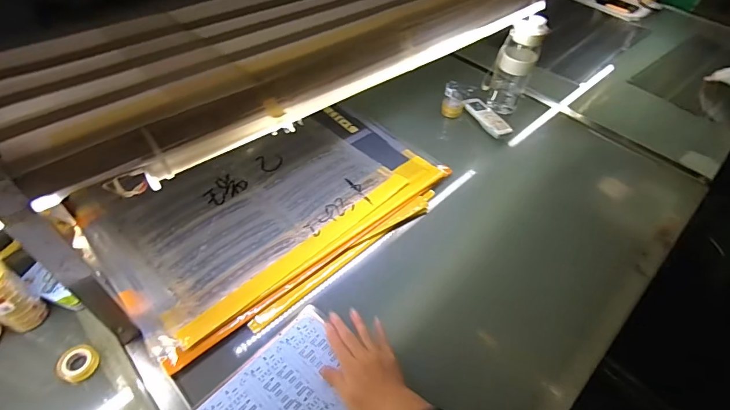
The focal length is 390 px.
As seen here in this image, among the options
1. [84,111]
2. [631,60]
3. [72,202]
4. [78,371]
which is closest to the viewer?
[84,111]

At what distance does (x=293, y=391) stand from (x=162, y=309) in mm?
230

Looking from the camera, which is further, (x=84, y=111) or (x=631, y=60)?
(x=631, y=60)

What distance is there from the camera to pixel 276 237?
2.239 ft

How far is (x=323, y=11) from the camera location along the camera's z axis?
0.666 meters

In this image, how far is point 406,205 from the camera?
75.3cm

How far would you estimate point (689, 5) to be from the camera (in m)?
1.463

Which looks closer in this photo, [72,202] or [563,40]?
[72,202]

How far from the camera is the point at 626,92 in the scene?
1151mm

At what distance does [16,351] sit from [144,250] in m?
0.205

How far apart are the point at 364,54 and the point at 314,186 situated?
0.925 feet

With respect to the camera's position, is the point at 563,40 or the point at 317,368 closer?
the point at 317,368

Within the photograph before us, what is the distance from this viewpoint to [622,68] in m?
1.603

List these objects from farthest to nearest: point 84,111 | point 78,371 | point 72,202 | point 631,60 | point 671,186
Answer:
point 631,60 → point 671,186 → point 72,202 → point 78,371 → point 84,111

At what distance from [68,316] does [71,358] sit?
95 millimetres

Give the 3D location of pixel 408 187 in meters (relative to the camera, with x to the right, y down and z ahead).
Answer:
(0.086, -0.034, 0.778)

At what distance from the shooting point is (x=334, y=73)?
558 millimetres

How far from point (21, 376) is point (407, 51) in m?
0.751

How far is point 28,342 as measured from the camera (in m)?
0.547

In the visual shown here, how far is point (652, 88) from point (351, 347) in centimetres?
115.5

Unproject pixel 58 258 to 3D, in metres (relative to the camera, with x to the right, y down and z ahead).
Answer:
(-0.323, 0.057, 0.413)

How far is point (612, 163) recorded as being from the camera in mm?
927

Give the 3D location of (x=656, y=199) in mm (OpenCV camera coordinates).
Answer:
(620, -12, 833)
